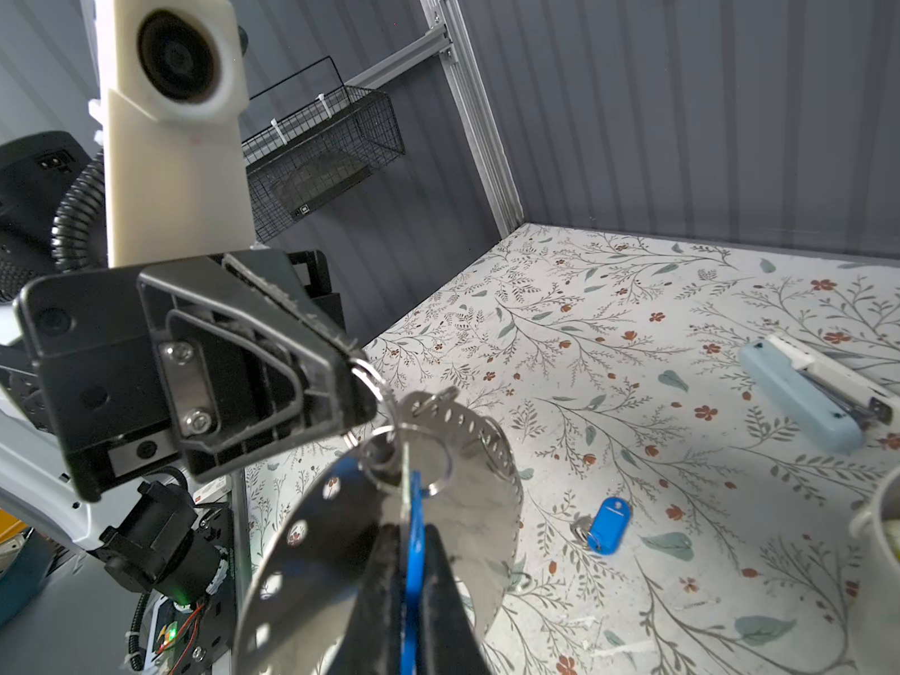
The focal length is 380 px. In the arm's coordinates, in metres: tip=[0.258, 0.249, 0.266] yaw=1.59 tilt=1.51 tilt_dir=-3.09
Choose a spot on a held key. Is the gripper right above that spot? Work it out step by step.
Held key: pixel (413, 526)
Where the gripper would land: (406, 545)
Offset right in the picture ≈ 0.009 m
Offset up in the picture ≈ -0.007 m (as if seen from straight overhead; perspective puts the point's pixel above the landing spot)
Picture right, in the arm's axes = (cos(yaw), sin(yaw)) = (cos(1.59), sin(1.59)) = (-0.019, 1.000)
Picture up, in the arm's axes = (-sin(yaw), cos(yaw)) = (-1.000, -0.019)
Move = offset right · picture right + offset up · picture up = 0.009 · (-0.019, 1.000) + (-0.007) · (-1.000, -0.019) = (0.007, 0.009) m
Target = tip + move = (0.258, 0.249) + (0.007, 0.009) = (0.265, 0.258) m
Length of the move = √(0.007² + 0.009²) = 0.011 m
Lined up (within 0.02 m)? 0.011 < 0.02, so yes
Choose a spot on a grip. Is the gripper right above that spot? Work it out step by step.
Grip: pixel (352, 356)
Where the gripper would land: (406, 545)
Offset right in the picture ≈ 0.009 m (as if seen from straight overhead; perspective puts the point's pixel left of the landing spot)
Offset up in the picture ≈ 0.010 m
Picture right, in the arm's axes = (cos(yaw), sin(yaw)) = (cos(1.59), sin(1.59)) = (-0.019, 1.000)
Picture up, in the arm's axes = (-sin(yaw), cos(yaw)) = (-1.000, -0.019)
Move = offset right · picture right + offset up · picture up = 0.009 · (-0.019, 1.000) + 0.010 · (-1.000, -0.019) = (-0.010, 0.009) m
Target = tip + move = (0.258, 0.249) + (-0.010, 0.009) = (0.248, 0.258) m
Length of the move = √((-0.010)² + 0.009²) = 0.013 m
Lined up (within 0.02 m)? 0.013 < 0.02, so yes
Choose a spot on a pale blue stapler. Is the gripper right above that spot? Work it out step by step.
Pale blue stapler: pixel (801, 392)
Where the gripper would land: (406, 545)
Offset right in the picture ≈ 0.243 m
Offset up in the picture ≈ 0.175 m
Picture right, in the arm's axes = (cos(yaw), sin(yaw)) = (cos(1.59), sin(1.59)) = (-0.019, 1.000)
Picture up, in the arm's axes = (-sin(yaw), cos(yaw)) = (-1.000, -0.019)
Move = offset right · picture right + offset up · picture up = 0.243 · (-0.019, 1.000) + 0.175 · (-1.000, -0.019) = (-0.180, 0.240) m
Target = tip + move = (0.258, 0.249) + (-0.180, 0.240) = (0.078, 0.489) m
Length of the move = √((-0.180)² + 0.240²) = 0.300 m
Lined up (within 0.02 m)? 0.300 ≥ 0.02, so no
